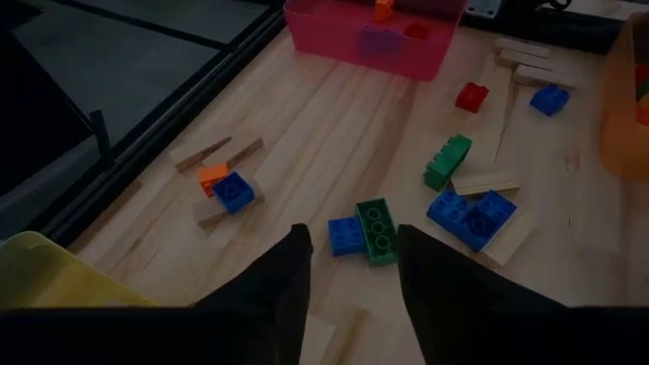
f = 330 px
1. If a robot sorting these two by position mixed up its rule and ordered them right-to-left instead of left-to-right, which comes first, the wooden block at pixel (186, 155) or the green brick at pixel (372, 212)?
The green brick.
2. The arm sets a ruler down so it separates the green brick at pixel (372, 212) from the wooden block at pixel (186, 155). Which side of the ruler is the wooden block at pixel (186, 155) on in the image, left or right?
Left.
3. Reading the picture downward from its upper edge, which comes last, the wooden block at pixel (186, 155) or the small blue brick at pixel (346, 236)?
The small blue brick.
